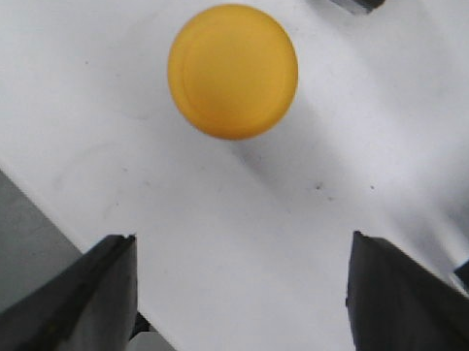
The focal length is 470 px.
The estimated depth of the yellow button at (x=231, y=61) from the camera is 5 inches.
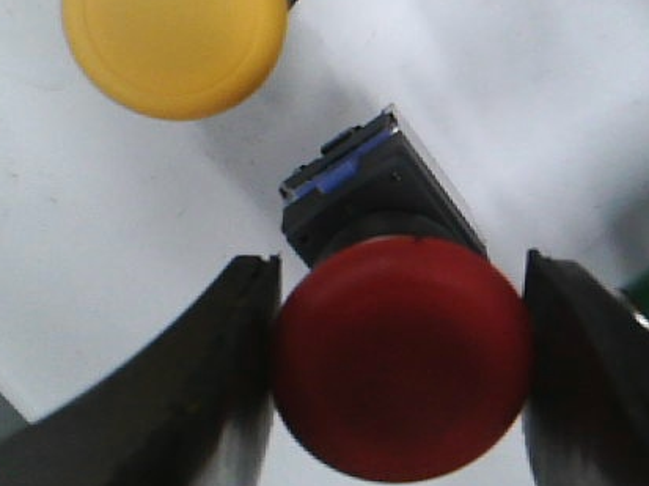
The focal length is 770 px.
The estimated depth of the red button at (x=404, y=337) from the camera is 4 inches.
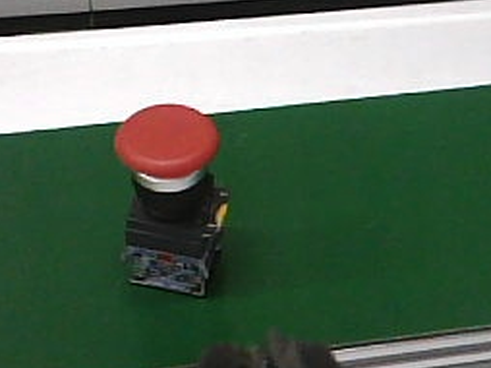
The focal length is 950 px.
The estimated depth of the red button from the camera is 14 inches.
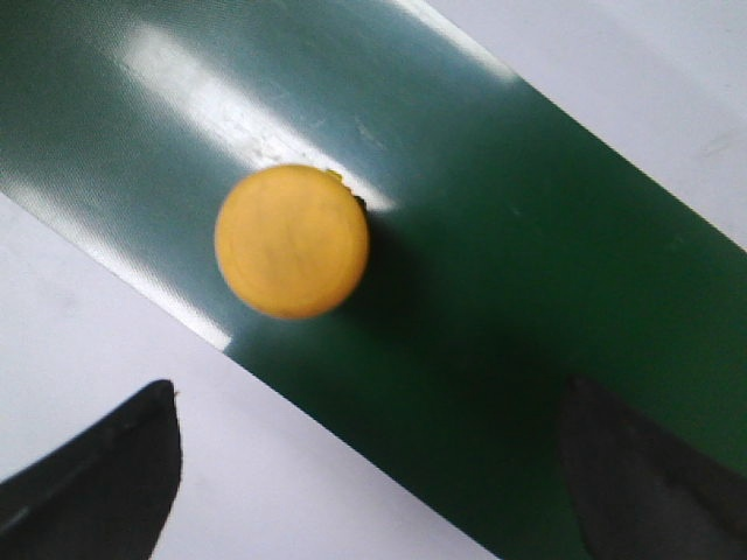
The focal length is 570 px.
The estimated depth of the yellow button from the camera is 5 inches.
